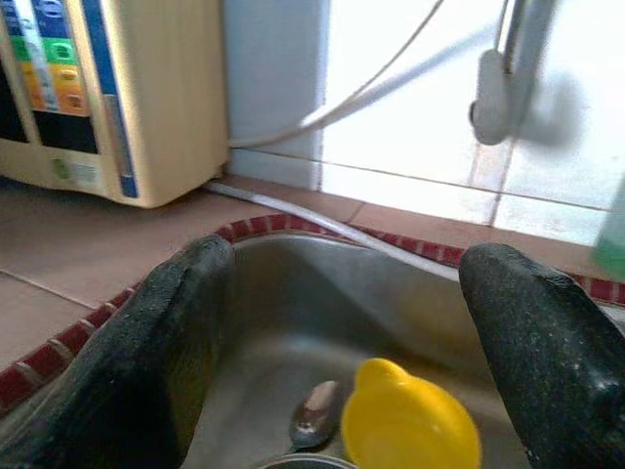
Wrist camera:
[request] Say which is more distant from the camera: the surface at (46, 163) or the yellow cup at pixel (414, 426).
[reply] the surface at (46, 163)
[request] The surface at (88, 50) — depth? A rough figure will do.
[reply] approx. 30 cm
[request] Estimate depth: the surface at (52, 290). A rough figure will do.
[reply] approx. 27 cm
